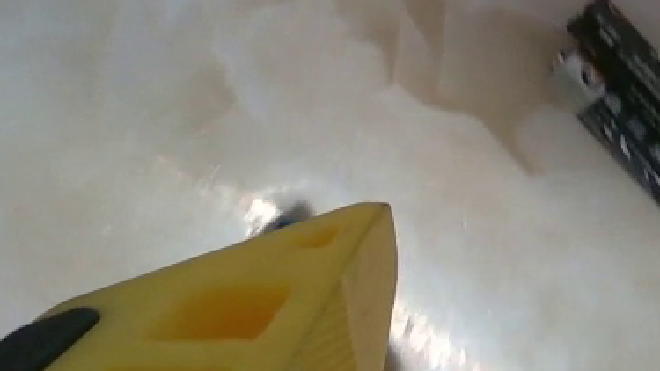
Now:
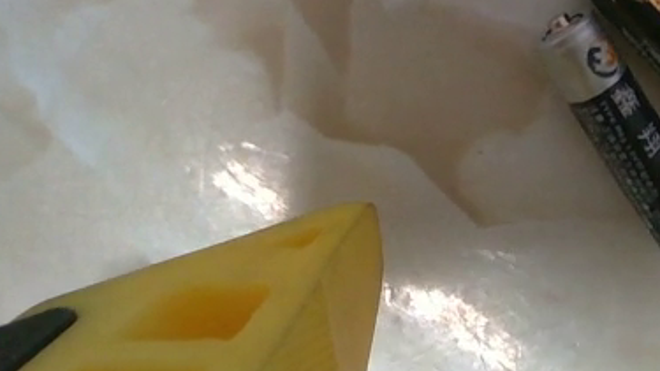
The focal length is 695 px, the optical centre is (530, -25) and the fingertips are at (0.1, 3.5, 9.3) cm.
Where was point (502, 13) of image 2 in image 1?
[548, 17]
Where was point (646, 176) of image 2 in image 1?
[638, 153]
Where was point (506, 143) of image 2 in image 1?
[549, 114]
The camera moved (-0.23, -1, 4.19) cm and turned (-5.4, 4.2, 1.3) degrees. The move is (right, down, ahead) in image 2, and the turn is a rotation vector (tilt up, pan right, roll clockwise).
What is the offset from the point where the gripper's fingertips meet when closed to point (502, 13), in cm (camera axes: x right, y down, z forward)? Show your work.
Match in image 1: (548, 17)
Lens distortion: small
Without the rotation = (548, 17) rotated by (5.4, -4.2, -1.3) degrees = (497, -48)
Disparity in y = -48 - 13 = -61 px
Pixels from centre = -48 - (-25) = -23 px
Depth = (focal length * move down - pixels from centre * move ahead) / disparity = (695 * (-1) - (-23) * 4.19) / (-61) = (-695 - (-96.37)) / (-61) = -598.63 / (-61) = 9.8 cm
Right of the camera = (x - centre x) * depth / focal length = (502 - 530) * 9.8 / 695 = -0.4 cm
Down from the camera = (y - centre y) * depth / focal length = (13 - (-25)) * 9.8 / 695 = 0.5 cm
Offset = (right, down, depth) - fingertips = (-0.4, 0.5, 9.8) - (0.1, 3.5, 9.3) = (-0.5, -3.0, 0.5) cm
Is that point where the fingertips would close? no
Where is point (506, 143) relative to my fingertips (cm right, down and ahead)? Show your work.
Match in image 1: (549, 114)
Lens distortion: small
Without the rotation = (549, 114) rotated by (5.4, -4.2, -1.3) degrees = (500, 47)
Disparity in y = 47 - 143 = -96 px
Pixels from centre = 47 - (-25) = 72 px
Depth = (focal length * move down - pixels from centre * move ahead) / disparity = (695 * (-1) - 72 * 4.19) / (-96) = (-695 - 301.68) / (-96) = -996.68 / (-96) = 10.4 cm
Right of the camera = (x - centre x) * depth / focal length = (506 - 530) * 10.4 / 695 = -0.4 cm
Down from the camera = (y - centre y) * depth / focal length = (143 - (-25)) * 10.4 / 695 = 2.5 cm
Offset = (right, down, depth) - fingertips = (-0.4, 2.5, 10.4) - (0.1, 3.5, 9.3) = (-0.5, -1.0, 1.1) cm
Is that point where the fingertips would close? maybe
